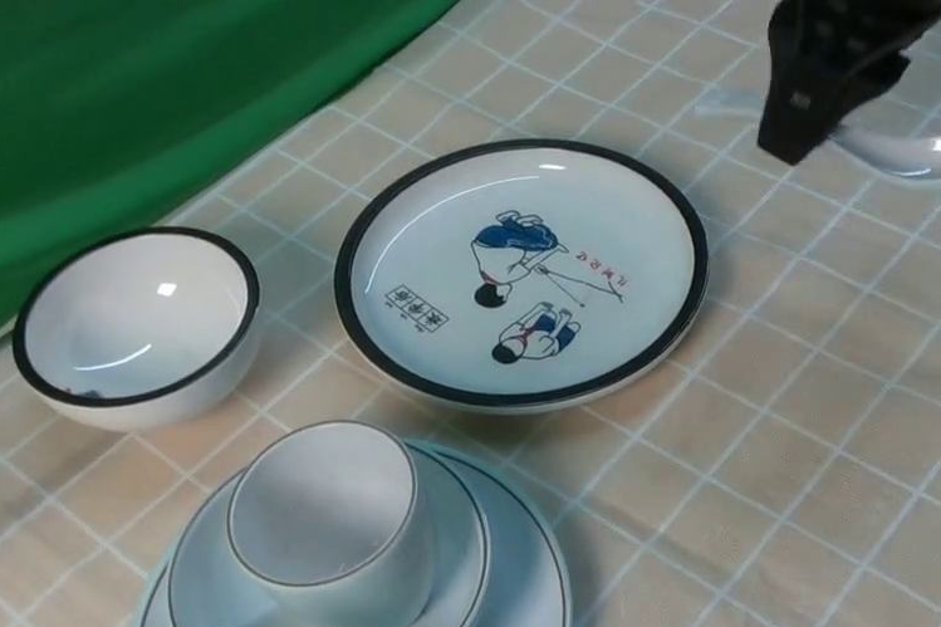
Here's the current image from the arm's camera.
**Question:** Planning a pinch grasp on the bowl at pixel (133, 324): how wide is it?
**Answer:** 114mm

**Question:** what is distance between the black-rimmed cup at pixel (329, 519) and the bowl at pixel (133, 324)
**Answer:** 205mm

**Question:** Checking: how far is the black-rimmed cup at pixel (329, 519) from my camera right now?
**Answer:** 422mm

